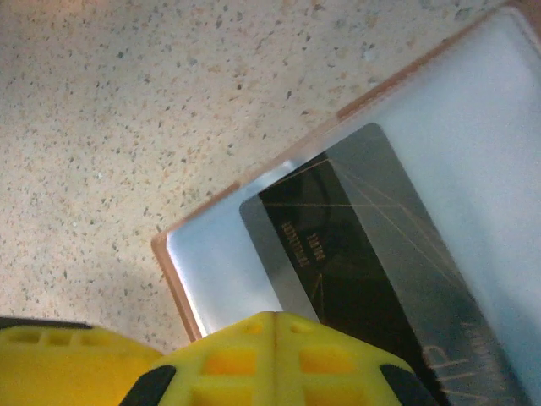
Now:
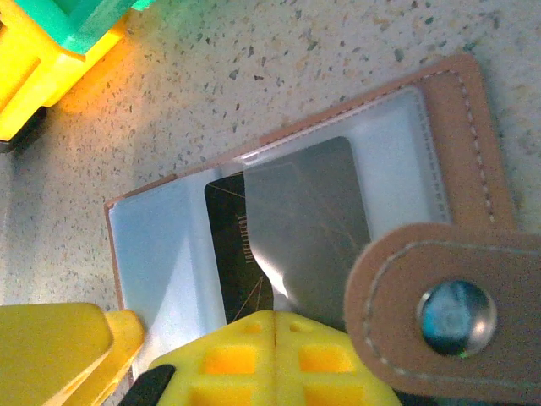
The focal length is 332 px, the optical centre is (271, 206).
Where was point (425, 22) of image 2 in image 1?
out of view
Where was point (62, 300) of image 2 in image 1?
[18, 159]
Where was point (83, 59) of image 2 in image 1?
out of view
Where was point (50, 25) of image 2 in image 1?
out of view
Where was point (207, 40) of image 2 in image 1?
out of view
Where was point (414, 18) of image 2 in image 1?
out of view
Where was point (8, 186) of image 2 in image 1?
out of view
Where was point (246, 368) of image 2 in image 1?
moved
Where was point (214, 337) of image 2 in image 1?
on the gripper
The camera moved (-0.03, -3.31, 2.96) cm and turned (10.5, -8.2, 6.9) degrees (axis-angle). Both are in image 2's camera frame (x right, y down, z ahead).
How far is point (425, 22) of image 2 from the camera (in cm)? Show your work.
Same point in image 1: out of view, so can't triangulate
Estimated depth: about 7.5 cm
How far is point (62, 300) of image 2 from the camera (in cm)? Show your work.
Same point in image 1: (18, 159)
Lens distortion: small
Without the rotation = (18, 159) rotated by (-10.5, 8.2, -6.9) degrees = (86, 247)
Disparity in y = 247 - 300 = -53 px
Pixels from centre = 247 - 206 = 41 px
Depth = (focal length * move down - pixels from centre * move ahead) / disparity = (332 * (-3.31) - 41 * 2.96) / (-53) = (-1098.92 - 121.36) / (-53) = -1220.28 / (-53) = 23.0 cm
